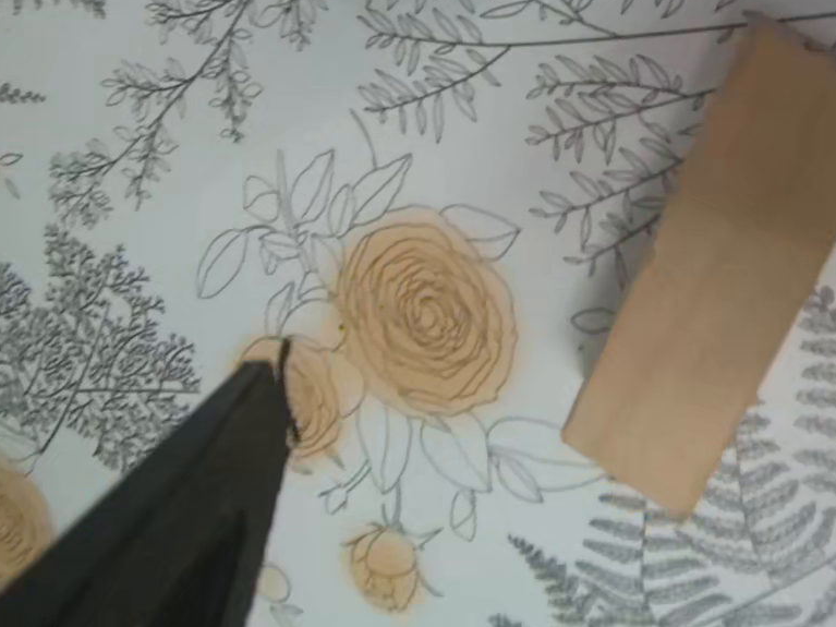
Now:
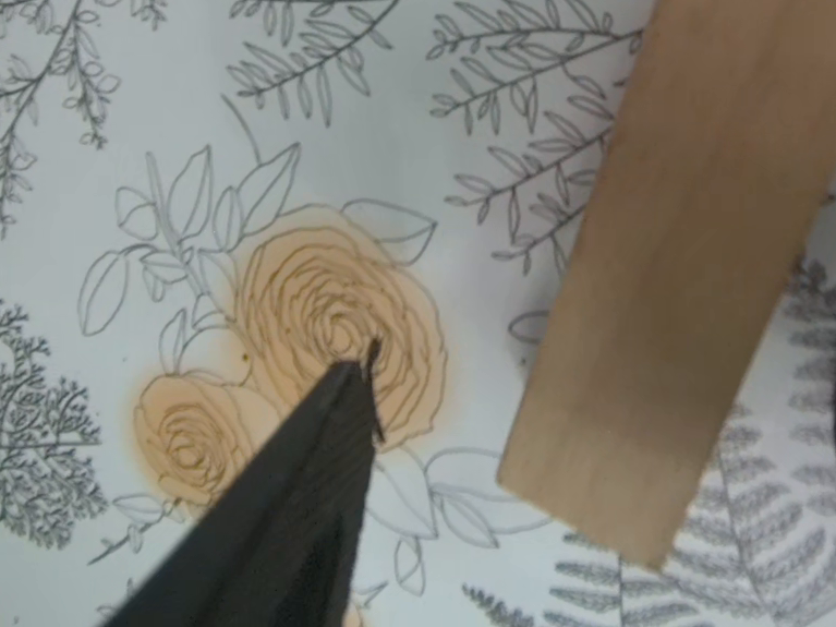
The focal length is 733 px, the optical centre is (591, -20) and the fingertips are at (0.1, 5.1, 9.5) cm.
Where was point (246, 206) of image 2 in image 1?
[359, 201]
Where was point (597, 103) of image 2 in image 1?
[663, 145]
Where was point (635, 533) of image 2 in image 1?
[669, 496]
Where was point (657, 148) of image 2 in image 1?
[718, 188]
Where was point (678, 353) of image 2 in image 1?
[717, 349]
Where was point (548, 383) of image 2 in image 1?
[611, 366]
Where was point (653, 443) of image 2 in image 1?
[689, 422]
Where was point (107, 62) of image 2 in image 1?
[253, 72]
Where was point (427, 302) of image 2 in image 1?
[505, 293]
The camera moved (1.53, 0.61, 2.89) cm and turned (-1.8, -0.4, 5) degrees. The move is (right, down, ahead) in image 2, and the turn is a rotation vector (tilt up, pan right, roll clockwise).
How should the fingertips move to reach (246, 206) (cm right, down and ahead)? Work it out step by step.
In image 1: (359, 201)
Lens distortion: small
With the camera's turn undone = (359, 201) rotated by (1.8, 0.4, -5) degrees = (386, 195)
Disparity in x = 386 - 246 = 140 px
Pixels from centre = 386 - 591 = -205 px
Depth = (focal length · move right - pixels from centre · move ahead) / disparity = (733 · 1.53 - (-205) · 2.89) / 140 = (1121.49 - (-592.45)) / 140 = 1713.94 / 140 = 12.2 cm
Right of the camera ≈ -5.8 cm
Down from the camera ≈ 3.5 cm
Offset = (right, down, depth) - fingertips = (-5.8, 3.5, 12.2) - (0.1, 5.1, 9.5) = (-5.9, -1.6, 2.7) cm
Is that point where the fingertips would close? no
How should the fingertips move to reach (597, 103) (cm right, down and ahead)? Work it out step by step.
In image 1: (663, 145)
Lens distortion: small
With the camera's turn undone = (663, 145) rotated by (1.8, 0.4, -5) degrees = (681, 114)
Disparity in x = 681 - 597 = 84 px
Pixels from centre = 681 - 591 = 90 px
Depth = (focal length · move right - pixels from centre · move ahead) / disparity = (733 · 1.53 - 90 · 2.89) / 84 = (1121.49 - 260.1) / 84 = 861.39 / 84 = 10.3 cm
Right of the camera = (x - centre x) · depth / focal length = (597 - 591) · 10.3 / 733 = 0.1 cm
Down from the camera = (y - centre y) · depth / focal length = (103 - (-20)) · 10.3 / 733 = 1.7 cm
Offset = (right, down, depth) - fingertips = (0.1, 1.7, 10.3) - (0.1, 5.1, 9.5) = (0.0, -3.4, 0.8) cm
Is that point where the fingertips would close? no
